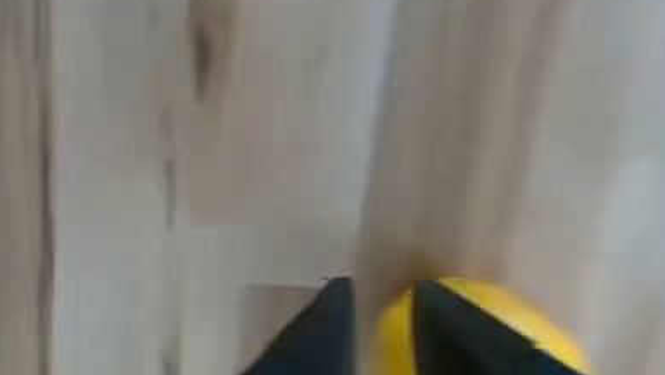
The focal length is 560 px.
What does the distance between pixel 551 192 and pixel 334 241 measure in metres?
0.08

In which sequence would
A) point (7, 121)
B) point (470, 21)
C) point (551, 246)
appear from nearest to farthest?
point (7, 121)
point (470, 21)
point (551, 246)

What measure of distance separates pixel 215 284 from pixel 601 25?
0.486ft

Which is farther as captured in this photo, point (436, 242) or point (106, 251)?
point (436, 242)

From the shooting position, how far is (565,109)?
185 mm

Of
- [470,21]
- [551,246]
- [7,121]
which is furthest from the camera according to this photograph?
[551,246]

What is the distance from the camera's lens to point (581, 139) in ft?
0.62

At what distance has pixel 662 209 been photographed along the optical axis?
7.95 inches

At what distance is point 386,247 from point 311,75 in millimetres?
60

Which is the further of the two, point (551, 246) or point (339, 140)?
point (551, 246)

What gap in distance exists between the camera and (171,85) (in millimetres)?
158

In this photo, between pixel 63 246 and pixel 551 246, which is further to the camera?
pixel 551 246

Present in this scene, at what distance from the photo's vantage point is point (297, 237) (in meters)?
0.18

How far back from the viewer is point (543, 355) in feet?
0.24

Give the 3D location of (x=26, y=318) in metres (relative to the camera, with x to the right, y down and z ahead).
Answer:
(-0.090, 0.039, 0.164)

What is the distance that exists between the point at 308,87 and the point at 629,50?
108 millimetres

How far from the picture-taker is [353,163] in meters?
0.17

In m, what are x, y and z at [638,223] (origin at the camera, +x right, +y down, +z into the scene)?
(0.111, 0.013, 0.201)

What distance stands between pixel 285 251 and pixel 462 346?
4.18 inches

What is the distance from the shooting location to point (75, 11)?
0.15 metres

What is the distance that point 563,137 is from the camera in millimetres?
187

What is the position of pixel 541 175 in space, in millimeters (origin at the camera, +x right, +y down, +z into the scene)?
(70, -4, 189)

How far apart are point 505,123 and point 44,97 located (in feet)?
0.45
